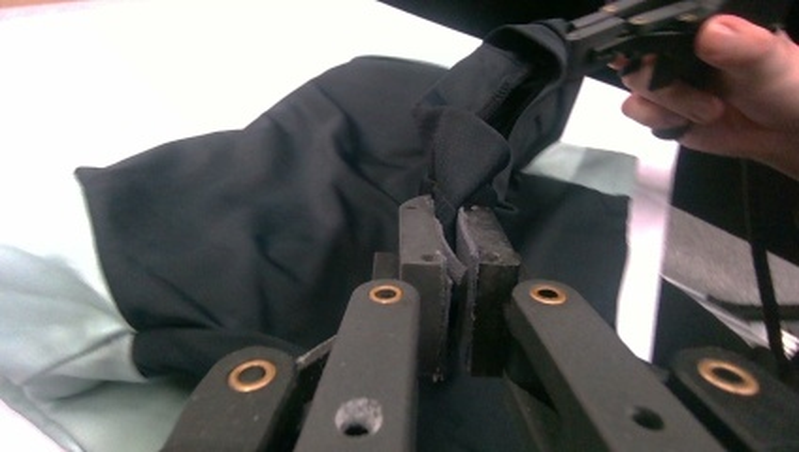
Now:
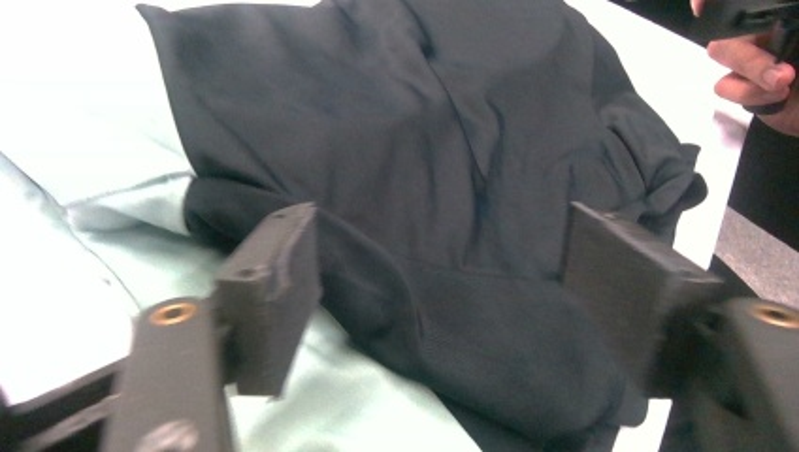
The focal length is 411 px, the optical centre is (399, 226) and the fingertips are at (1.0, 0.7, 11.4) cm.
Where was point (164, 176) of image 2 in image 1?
[107, 337]
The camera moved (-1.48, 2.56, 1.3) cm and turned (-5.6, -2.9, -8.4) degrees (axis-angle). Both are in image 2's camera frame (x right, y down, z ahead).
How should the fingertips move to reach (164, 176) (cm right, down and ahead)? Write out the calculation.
Same point in image 1: (107, 337)
Lens distortion: small
With the camera's turn undone = (107, 337) rotated by (5.6, 2.9, 8.4) degrees = (132, 252)
Shift in y = 252 - 176 = 76 px
Pixels from centre = 252 - 226 = 26 px
Depth = (focal length × move down - pixels from centre × move ahead) / shift = (411 × 2.56 - 26 × 1.3) / 76 = (1052.16 - 33.8) / 76 = 1018.36 / 76 = 13.4 cm
Right of the camera = (x - centre x) × depth / focal length = (164 - 399) × 13.4 / 411 = -7.7 cm
Down from the camera = (y - centre y) × depth / focal length = (176 - 226) × 13.4 / 411 = -1.6 cm
From the fingertips = (right, down, depth) - fingertips = (-7.7, -1.6, 13.4) - (1.0, 0.7, 11.4) = (-8.7, -2.3, 2.0) cm
Between the fingers? no
